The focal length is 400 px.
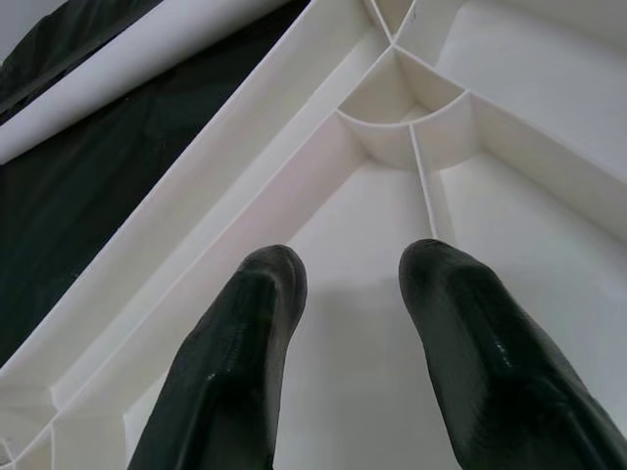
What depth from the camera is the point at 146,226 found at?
165mm

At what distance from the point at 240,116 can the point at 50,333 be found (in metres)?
0.126

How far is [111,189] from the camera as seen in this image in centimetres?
24.3

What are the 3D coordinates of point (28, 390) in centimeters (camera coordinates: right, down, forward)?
(-14.6, 8.0, 20.0)

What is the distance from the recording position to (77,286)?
6.60 inches

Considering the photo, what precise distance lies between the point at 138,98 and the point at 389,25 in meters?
0.185

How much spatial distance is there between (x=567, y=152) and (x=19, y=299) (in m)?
0.307

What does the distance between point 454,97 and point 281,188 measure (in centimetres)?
7.3

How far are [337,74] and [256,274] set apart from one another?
0.110 metres

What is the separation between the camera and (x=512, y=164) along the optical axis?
12.0cm

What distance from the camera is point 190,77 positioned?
0.782 feet

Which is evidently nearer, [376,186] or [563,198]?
[563,198]

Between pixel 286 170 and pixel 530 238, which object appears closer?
pixel 530 238

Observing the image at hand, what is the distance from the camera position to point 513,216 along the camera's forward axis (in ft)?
0.380

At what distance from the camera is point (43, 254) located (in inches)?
10.33

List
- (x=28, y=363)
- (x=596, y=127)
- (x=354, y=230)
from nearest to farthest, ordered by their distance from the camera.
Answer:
(x=596, y=127) → (x=354, y=230) → (x=28, y=363)

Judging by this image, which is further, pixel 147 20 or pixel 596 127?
pixel 147 20

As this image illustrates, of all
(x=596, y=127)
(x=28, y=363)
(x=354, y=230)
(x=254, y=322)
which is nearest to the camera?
(x=254, y=322)

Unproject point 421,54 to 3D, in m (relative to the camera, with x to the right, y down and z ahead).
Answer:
(0.038, -0.064, 0.142)

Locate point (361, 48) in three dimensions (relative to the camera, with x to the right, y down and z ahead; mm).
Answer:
(18, -72, 155)

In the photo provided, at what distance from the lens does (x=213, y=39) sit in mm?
236

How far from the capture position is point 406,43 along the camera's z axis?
14.8 centimetres

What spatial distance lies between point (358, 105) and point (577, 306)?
0.309 feet
